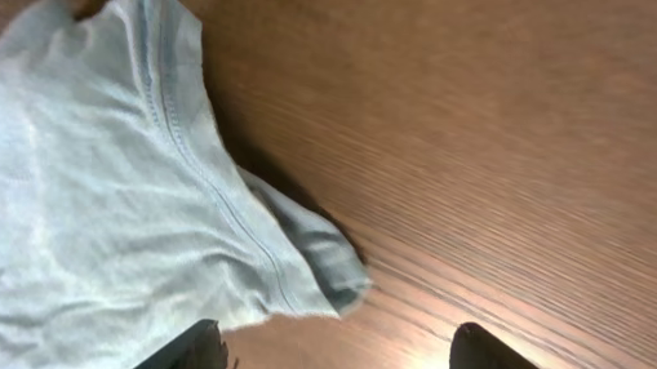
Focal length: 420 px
Operator: What distance separates the spot at 556,50 from the camera?
Robot: 18.0 cm
Operator: distance the spot at 445,213 and the spot at 550,59
Robot: 8.2 cm
Operator: What's the distance from my viewpoint to the spot at 483,293?
Robot: 20.5 cm
Operator: Camera-to-spot at 102,109 range?
Robot: 16.3 cm
